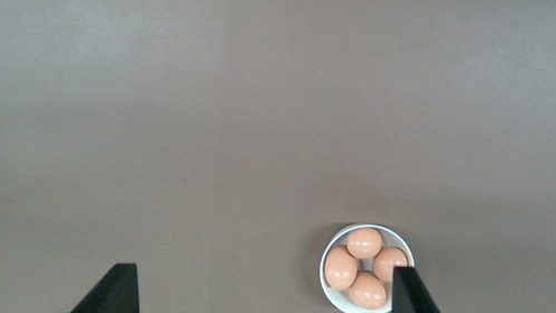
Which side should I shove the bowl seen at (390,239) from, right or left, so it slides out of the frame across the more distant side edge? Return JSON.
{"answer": "right"}
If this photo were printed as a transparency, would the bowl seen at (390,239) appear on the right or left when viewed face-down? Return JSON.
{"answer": "left"}
